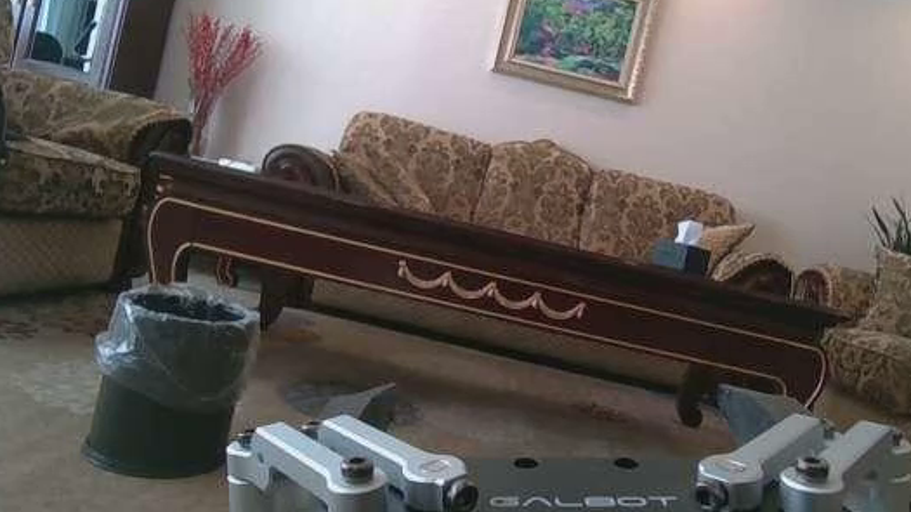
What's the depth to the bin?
roughly 1.08 meters

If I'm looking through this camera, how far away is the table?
roughly 1.63 meters

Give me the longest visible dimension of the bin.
roughly 0.35 meters

